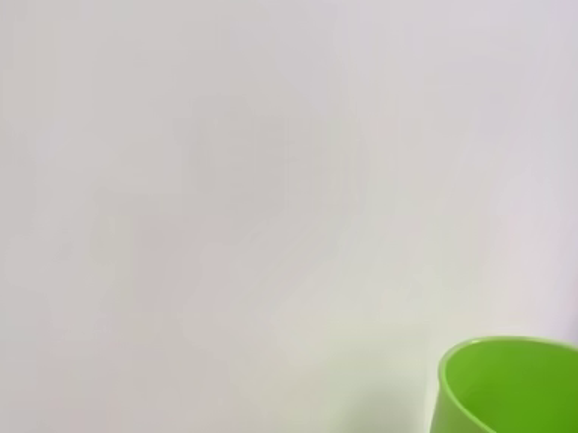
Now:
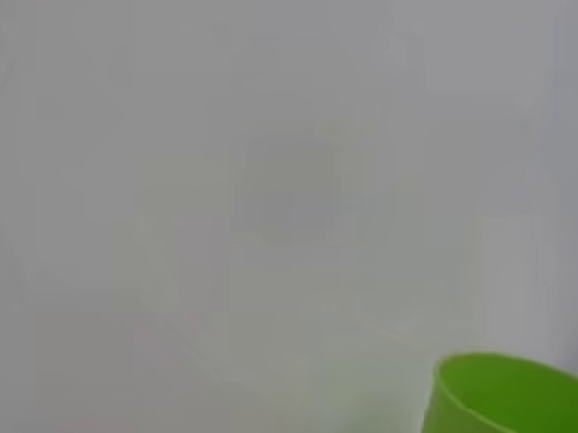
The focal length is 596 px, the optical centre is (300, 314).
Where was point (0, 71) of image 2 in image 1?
out of view
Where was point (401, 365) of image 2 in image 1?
[399, 356]
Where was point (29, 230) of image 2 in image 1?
out of view
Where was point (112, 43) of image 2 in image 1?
out of view
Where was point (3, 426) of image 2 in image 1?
out of view
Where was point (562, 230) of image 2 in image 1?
[576, 176]
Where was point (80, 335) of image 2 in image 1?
out of view
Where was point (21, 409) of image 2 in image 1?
out of view
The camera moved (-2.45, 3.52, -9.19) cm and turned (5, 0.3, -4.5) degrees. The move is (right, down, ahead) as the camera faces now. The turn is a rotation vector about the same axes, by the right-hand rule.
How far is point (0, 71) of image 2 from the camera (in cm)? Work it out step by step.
In image 1: out of view, so can't triangulate
Estimated depth ~ 27.5 cm
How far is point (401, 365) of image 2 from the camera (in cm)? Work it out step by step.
In image 1: (399, 356)
Lens distortion: small
Corrected for the turn = (399, 356) rotated by (-5, -0.3, 4.5) degrees = (391, 416)
Shift in y = 416 - 365 = 51 px
Pixels from centre = 416 - 314 = 102 px
Depth = (focal length * move down - pixels from centre * move ahead) / shift = (596 * 3.52 - 102 * (-9.19)) / 51 = (2097.92 - (-937.38)) / 51 = 3035.3 / 51 = 59.5 cm
